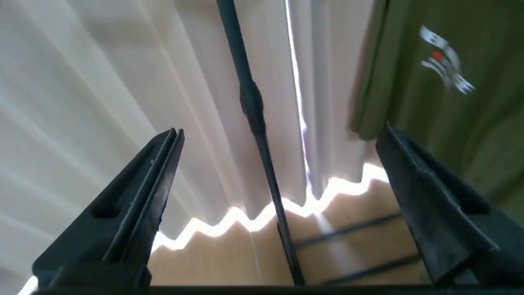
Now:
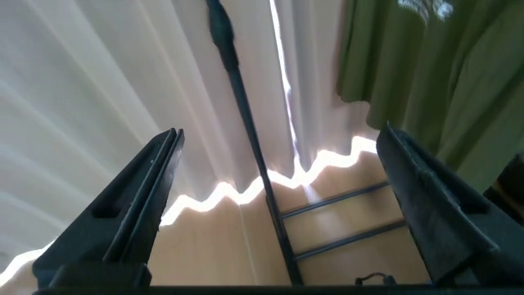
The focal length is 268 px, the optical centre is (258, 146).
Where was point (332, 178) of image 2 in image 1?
[344, 206]
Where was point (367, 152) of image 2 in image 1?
[377, 180]
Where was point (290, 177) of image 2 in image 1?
[301, 205]
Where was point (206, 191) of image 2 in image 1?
[218, 215]
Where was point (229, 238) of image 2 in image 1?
[240, 265]
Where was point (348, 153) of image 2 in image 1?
[359, 181]
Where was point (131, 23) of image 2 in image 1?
[156, 73]
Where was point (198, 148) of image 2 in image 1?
[213, 181]
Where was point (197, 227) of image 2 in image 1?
[208, 253]
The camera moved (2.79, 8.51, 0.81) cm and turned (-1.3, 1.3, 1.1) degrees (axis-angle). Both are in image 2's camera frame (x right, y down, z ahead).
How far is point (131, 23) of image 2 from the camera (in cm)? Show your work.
In image 1: (156, 73)
Lens distortion: small
Without the rotation = (156, 73) rotated by (1.3, -1.3, -1.1) degrees = (147, 68)
Shift in y = 68 - 23 = 45 px
Pixels from centre = 68 - 146 = -78 px
Depth = (focal length * move down - pixels from centre * move ahead) / shift = (268 * 8.51 - (-78) * 0.81) / 45 = (2280.68 - (-63.18)) / 45 = 2343.86 / 45 = 52.1 cm
